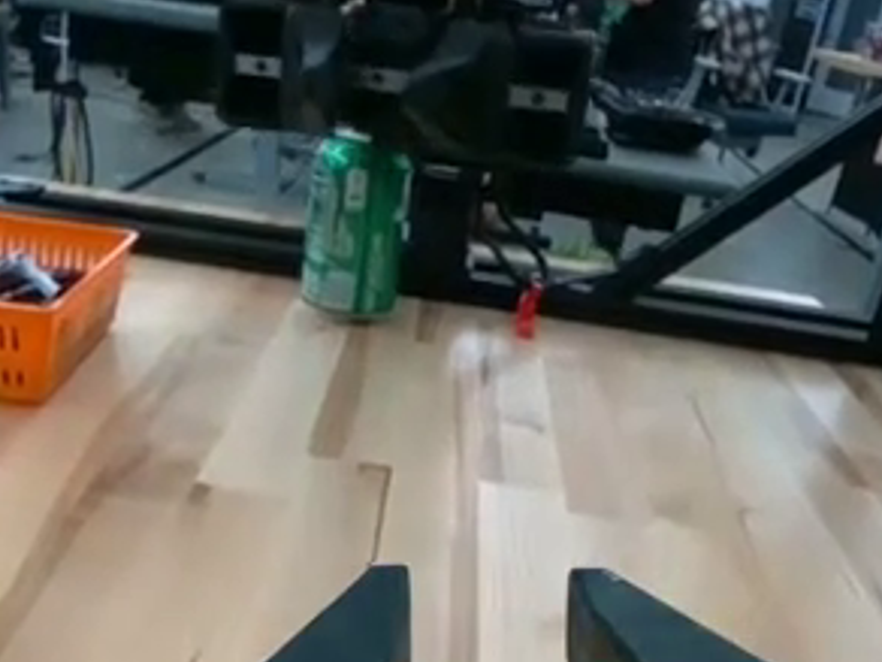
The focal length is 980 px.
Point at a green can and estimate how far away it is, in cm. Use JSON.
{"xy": [357, 173], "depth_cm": 62.1}
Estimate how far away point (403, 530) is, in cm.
43.7
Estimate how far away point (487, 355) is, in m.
0.65
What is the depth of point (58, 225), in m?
0.59
